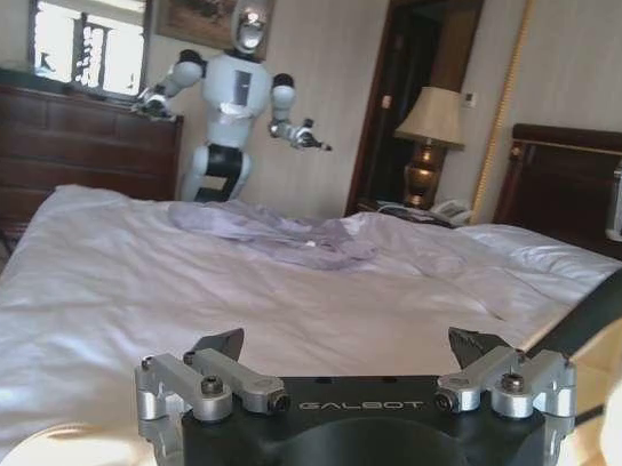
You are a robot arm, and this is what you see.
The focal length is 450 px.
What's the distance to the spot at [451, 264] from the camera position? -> 1.35 m
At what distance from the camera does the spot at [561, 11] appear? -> 2.23 m
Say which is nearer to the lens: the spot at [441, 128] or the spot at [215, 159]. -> The spot at [215, 159]
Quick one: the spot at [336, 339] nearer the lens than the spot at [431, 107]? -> Yes
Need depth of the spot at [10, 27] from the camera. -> 2.82 m
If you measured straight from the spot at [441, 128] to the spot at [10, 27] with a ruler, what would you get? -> 2.70 m
